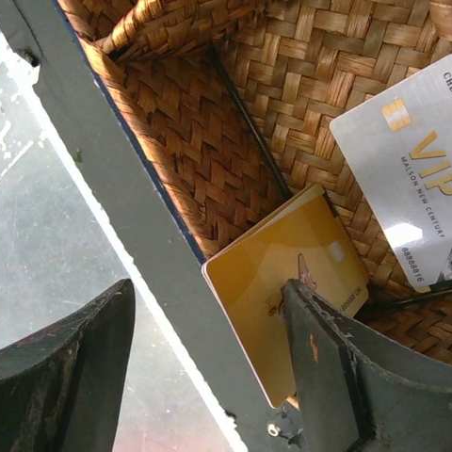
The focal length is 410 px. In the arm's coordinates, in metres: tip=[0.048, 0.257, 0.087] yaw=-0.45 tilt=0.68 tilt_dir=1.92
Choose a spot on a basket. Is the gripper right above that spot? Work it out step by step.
Basket: at (235, 138)
Going straight down, the gripper lands at: (284, 218)
Offset right in the picture ≈ -0.020 m
Offset up in the picture ≈ 0.041 m
Picture right, in the arm's axes = (cos(yaw), sin(yaw)) = (cos(-0.45), sin(-0.45)) = (0.900, -0.435)
Picture up, in the arm's axes = (-sin(yaw), cos(yaw)) = (0.435, 0.900)
Move = offset right × picture right + offset up × picture up = -0.020 × (0.900, -0.435) + 0.041 × (0.435, 0.900) = (0.000, 0.046) m
Goal = tip + move = (0.048, 0.257) + (0.000, 0.046) = (0.048, 0.303) m
Distance to move = √(0.000² + 0.046²) = 0.046 m
Lined up (within 0.02 m)? 0.046 ≥ 0.02, so no
